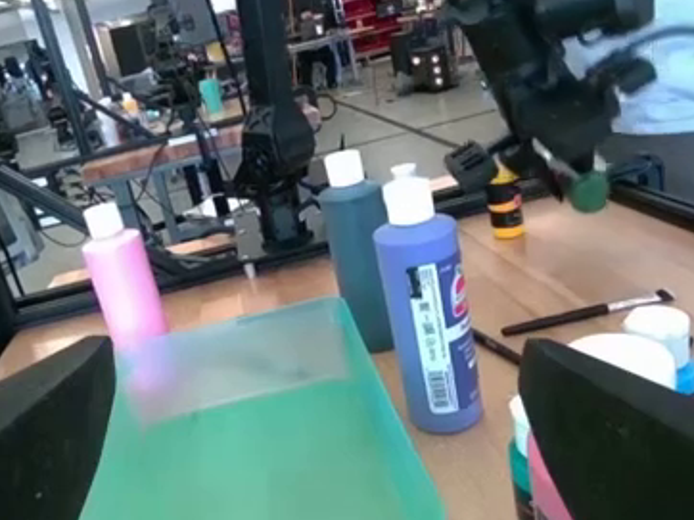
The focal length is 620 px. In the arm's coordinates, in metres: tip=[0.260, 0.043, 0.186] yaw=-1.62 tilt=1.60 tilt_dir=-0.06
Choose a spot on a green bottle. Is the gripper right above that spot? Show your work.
Green bottle: at (518, 448)
Spot straight below the gripper: below the picture
Gap right in the picture ≈ 0.065 m
Gap up in the picture ≈ 0.122 m
Picture right, in the arm's axes = (cos(yaw), sin(yaw)) = (cos(-1.62), sin(-1.62)) = (-0.049, -0.999)
Picture up, in the arm's axes = (-sin(yaw), cos(yaw)) = (0.999, -0.049)
Move = gap right × picture right + gap up × picture up = 0.065 × (-0.049, -0.999) + 0.122 × (0.999, -0.049) = (0.119, -0.071) m
Goal = tip + move = (0.260, 0.043) + (0.119, -0.071) = (0.379, -0.028) m
Distance to move = √(0.119² + (-0.071)²) = 0.139 m
Lined up (within 0.02 m)? 0.139 ≥ 0.02, so no
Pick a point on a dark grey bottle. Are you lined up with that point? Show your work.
Dark grey bottle: at (351, 198)
Spot straight below the gripper: below the picture
Gap right in the picture ≈ 0.038 m
Gap up in the picture ≈ 0.361 m
Picture right, in the arm's axes = (cos(yaw), sin(yaw)) = (cos(-1.62), sin(-1.62)) = (-0.049, -0.999)
Picture up, in the arm's axes = (-sin(yaw), cos(yaw)) = (0.999, -0.049)
Move = gap right × picture right + gap up × picture up = 0.038 × (-0.049, -0.999) + 0.361 × (0.999, -0.049) = (0.359, -0.056) m
Goal = tip + move = (0.260, 0.043) + (0.359, -0.056) = (0.619, -0.013) m
Distance to move = √(0.359² + (-0.056)²) = 0.363 m
Lined up (within 0.02 m)? 0.363 ≥ 0.02, so no
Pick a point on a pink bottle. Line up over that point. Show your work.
Pink bottle: at (117, 261)
Spot straight below the gripper: below the picture
Gap right in the picture ≈ -0.154 m
Gap up in the picture ≈ 0.374 m
Picture right, in the arm's axes = (cos(yaw), sin(yaw)) = (cos(-1.62), sin(-1.62)) = (-0.049, -0.999)
Picture up, in the arm's axes = (-sin(yaw), cos(yaw)) = (0.999, -0.049)
Move = gap right × picture right + gap up × picture up = -0.154 × (-0.049, -0.999) + 0.374 × (0.999, -0.049) = (0.381, 0.136) m
Goal = tip + move = (0.260, 0.043) + (0.381, 0.136) = (0.641, 0.179) m
Distance to move = √(0.381² + 0.136²) = 0.405 m
Lined up already (within 0.02 m)? 0.405 ≥ 0.02, so no
